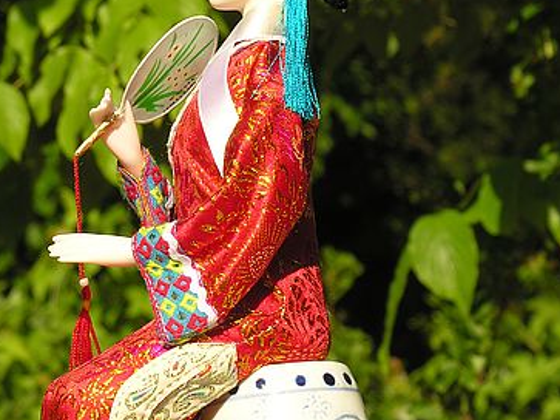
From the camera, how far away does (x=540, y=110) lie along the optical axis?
5.79m

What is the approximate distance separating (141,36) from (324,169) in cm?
527

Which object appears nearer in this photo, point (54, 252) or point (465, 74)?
point (54, 252)

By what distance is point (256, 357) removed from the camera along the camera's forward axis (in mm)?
3428

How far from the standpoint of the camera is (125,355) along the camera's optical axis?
3.43m

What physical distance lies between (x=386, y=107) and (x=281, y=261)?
5463mm

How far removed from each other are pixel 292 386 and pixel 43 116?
1475 millimetres

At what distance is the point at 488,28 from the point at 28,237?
1903mm

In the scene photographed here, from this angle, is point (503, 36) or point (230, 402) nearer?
point (230, 402)

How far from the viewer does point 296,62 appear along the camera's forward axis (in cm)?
343

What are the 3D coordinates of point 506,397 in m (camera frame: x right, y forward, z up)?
(0.79, 6.71, -0.65)

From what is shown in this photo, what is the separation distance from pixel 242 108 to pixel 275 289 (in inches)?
13.3

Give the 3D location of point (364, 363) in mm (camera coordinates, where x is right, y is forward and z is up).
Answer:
(304, 6872, -549)

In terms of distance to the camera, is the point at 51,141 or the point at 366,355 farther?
the point at 366,355

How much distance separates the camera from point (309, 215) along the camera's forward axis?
3.59m

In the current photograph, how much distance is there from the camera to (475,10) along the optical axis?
6.18 meters

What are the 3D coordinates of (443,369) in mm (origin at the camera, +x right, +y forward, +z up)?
(546, 6417, -533)

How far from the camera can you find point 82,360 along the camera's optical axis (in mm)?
3649

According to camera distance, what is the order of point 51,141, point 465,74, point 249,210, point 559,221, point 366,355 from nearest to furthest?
1. point 249,210
2. point 559,221
3. point 51,141
4. point 366,355
5. point 465,74

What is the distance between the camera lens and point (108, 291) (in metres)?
5.58

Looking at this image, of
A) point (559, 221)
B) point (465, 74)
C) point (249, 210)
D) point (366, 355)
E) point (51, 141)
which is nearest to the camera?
point (249, 210)

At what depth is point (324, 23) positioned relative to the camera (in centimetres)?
582

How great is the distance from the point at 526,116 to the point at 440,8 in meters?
0.45
